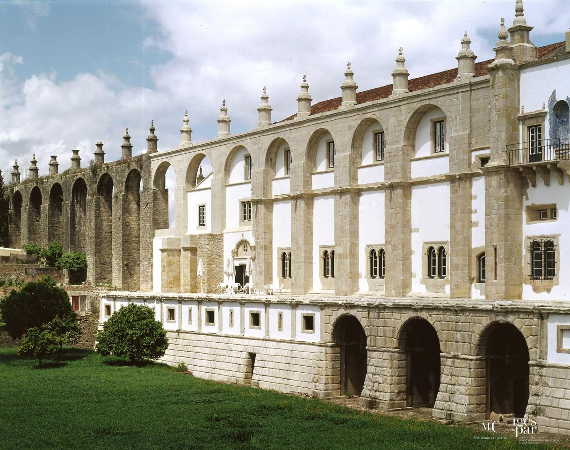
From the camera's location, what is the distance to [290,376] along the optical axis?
37719 mm

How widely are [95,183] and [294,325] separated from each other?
29.4m

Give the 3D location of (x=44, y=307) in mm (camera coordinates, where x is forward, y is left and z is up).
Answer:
(46562, 12993, -4474)

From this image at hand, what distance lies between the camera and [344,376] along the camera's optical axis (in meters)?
36.8

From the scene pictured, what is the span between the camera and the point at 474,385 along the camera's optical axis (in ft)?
98.3

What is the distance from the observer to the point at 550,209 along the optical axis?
3056 centimetres

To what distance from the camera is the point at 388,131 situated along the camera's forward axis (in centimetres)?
3700

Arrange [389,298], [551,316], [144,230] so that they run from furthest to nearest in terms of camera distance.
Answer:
1. [144,230]
2. [389,298]
3. [551,316]

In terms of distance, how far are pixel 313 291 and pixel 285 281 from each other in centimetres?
240

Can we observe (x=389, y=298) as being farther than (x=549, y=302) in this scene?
Yes

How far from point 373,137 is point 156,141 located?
22.6 meters

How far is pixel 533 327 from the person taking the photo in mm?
28000

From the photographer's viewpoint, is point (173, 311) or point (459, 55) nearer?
point (459, 55)

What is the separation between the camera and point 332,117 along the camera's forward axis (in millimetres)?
40156

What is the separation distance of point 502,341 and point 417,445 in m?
6.75

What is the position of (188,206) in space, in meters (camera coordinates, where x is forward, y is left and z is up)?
(51.16, 5.72, 1.11)

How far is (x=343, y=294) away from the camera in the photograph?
38750mm

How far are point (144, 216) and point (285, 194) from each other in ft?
50.1

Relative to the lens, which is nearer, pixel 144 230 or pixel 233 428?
pixel 233 428

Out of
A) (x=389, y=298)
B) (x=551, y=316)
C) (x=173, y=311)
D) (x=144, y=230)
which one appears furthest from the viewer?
(x=144, y=230)

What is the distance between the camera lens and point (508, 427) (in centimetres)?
2892

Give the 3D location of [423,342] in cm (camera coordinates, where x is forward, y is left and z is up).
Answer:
(3491, -561, -474)

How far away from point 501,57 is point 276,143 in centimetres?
1546
